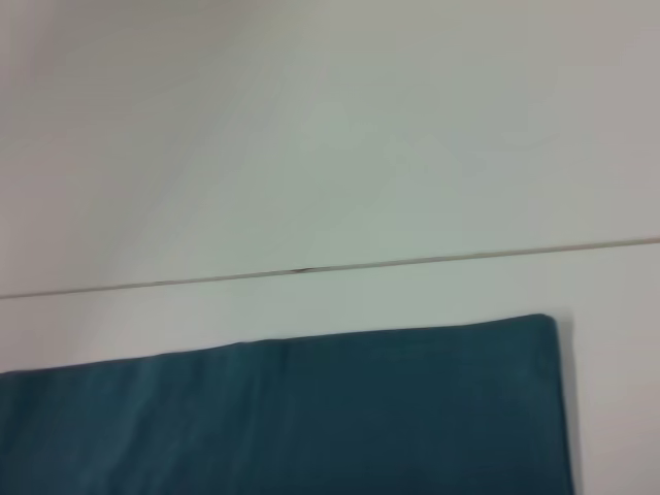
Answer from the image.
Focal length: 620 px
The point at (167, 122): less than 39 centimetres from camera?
No.
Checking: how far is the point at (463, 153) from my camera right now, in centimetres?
Approximately 42.3 centimetres.
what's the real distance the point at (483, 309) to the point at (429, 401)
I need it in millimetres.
60 millimetres
